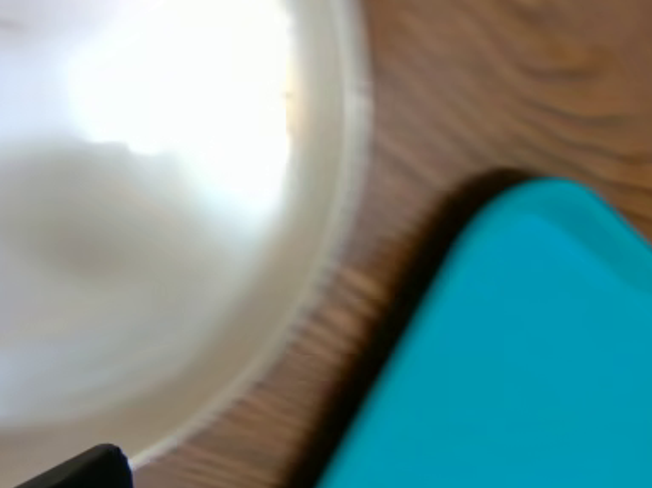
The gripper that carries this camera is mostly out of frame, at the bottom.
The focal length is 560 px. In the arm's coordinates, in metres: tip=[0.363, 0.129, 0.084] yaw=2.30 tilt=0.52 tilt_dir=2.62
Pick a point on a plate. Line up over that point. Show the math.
Plate: at (74, 228)
Spot straight below the gripper: (273, 332)
Offset right in the image ≈ -0.046 m
Offset up in the image ≈ 0.030 m
Image right, in the arm's axes = (cos(yaw), sin(yaw)) = (cos(2.30), sin(2.30)) = (-0.666, 0.746)
Image up, in the arm's axes = (-sin(yaw), cos(yaw)) = (-0.746, -0.666)
Move = offset right × image right + offset up × image up = -0.046 × (-0.666, 0.746) + 0.030 × (-0.746, -0.666) = (0.008, -0.054) m
Target = tip + move = (0.363, 0.129) + (0.008, -0.054) = (0.371, 0.075) m
Length of the move = √(0.008² + (-0.054)²) = 0.055 m
Lined up before moving (within 0.02 m)? 0.055 ≥ 0.02, so no
